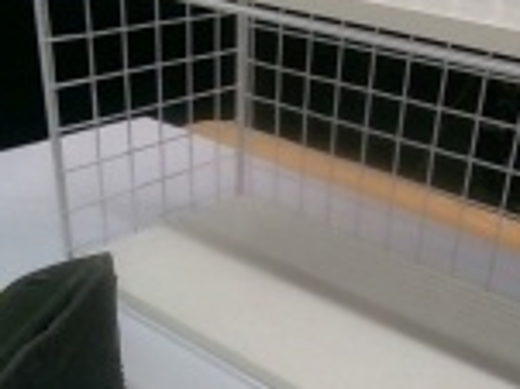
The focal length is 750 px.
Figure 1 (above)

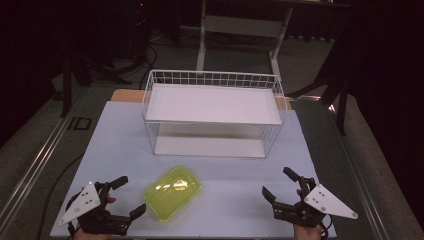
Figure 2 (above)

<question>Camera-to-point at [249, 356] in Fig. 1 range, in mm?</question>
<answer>~387 mm.</answer>
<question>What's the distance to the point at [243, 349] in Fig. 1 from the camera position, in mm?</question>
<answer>~393 mm.</answer>
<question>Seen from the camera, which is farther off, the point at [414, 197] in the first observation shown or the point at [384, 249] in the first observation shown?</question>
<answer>The point at [414, 197] in the first observation shown.</answer>
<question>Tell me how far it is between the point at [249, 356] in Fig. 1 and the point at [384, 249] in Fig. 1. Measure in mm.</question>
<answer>~153 mm.</answer>
